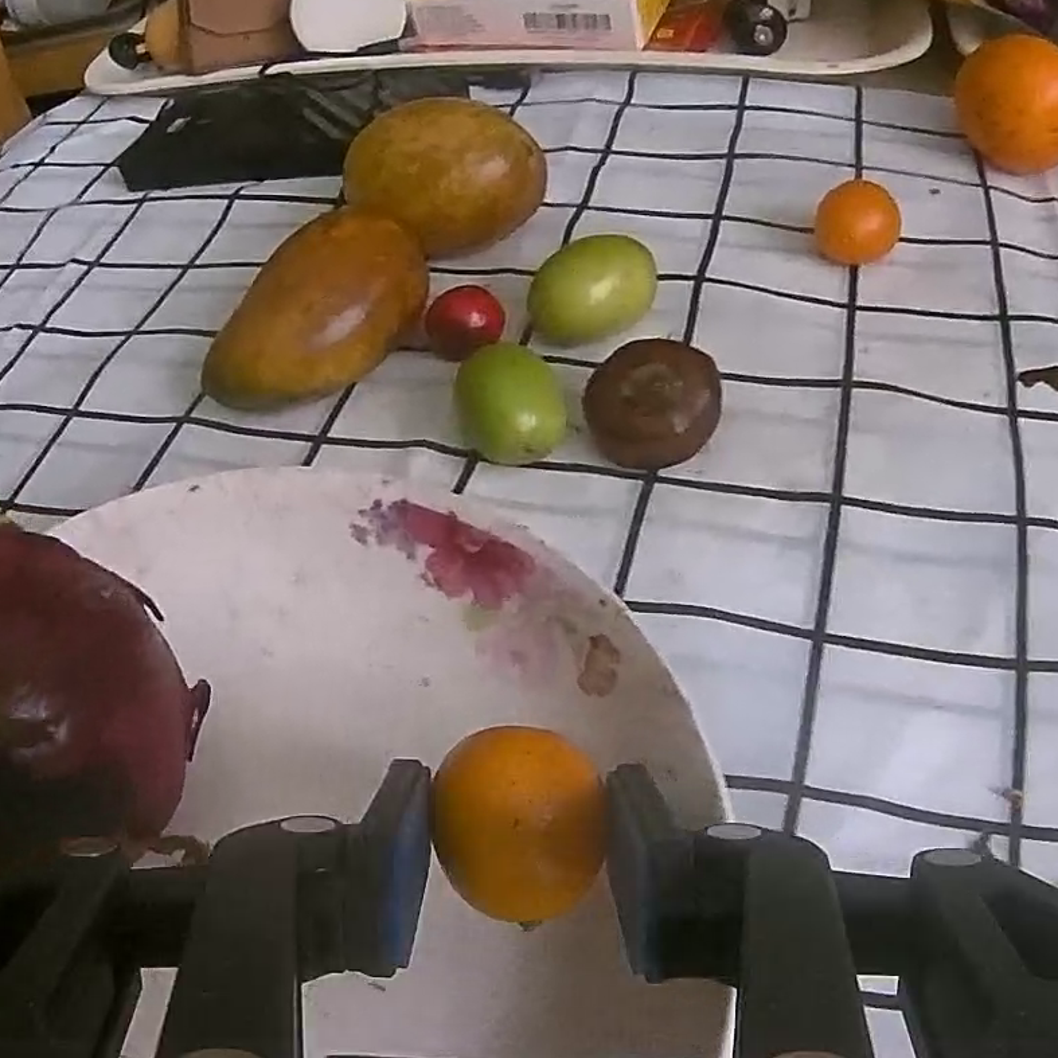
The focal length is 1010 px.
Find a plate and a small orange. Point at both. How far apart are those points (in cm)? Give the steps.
Plate: at (355, 619), depth ≈ 22.0 cm
Small orange: at (519, 800), depth ≈ 12.7 cm
Gap across the image ≈ 4.0 cm
Depth gap = 22.0 - 12.7 = 9.3 cm
Straight-line distance = sqrt(gap across the image^2 + depth gap^2) = sqrt(4.0^2 + 9.3^2) = 10.1 cm
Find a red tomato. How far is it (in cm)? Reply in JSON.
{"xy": [467, 315], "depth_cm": 27.8}
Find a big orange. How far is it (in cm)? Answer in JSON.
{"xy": [1019, 90], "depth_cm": 29.2}
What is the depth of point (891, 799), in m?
0.186
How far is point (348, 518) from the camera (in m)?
0.220
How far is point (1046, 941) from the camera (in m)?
0.070
